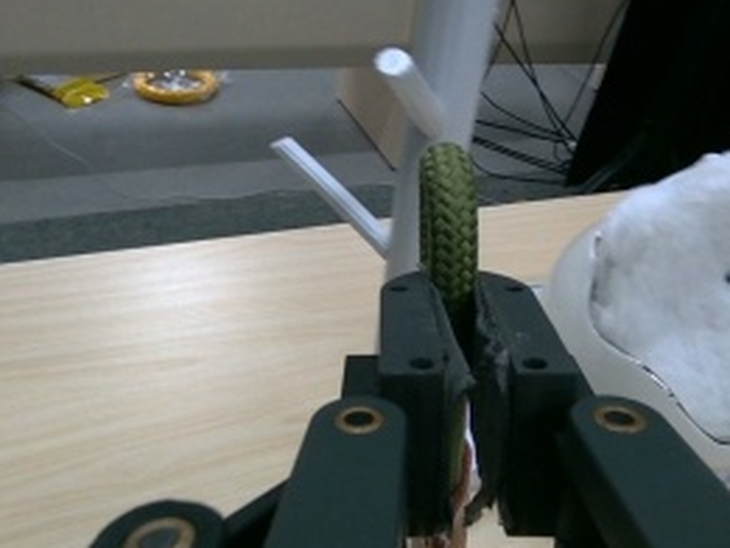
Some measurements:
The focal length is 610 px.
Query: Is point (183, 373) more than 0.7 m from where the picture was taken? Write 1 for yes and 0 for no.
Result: 0
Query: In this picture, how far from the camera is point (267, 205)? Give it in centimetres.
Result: ~167.0 cm
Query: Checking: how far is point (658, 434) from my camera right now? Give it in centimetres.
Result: ~6.6 cm
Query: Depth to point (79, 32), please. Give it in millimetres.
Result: ~1355 mm
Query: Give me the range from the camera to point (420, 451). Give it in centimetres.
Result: ~7.9 cm
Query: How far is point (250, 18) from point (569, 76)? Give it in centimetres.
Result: ~131.9 cm
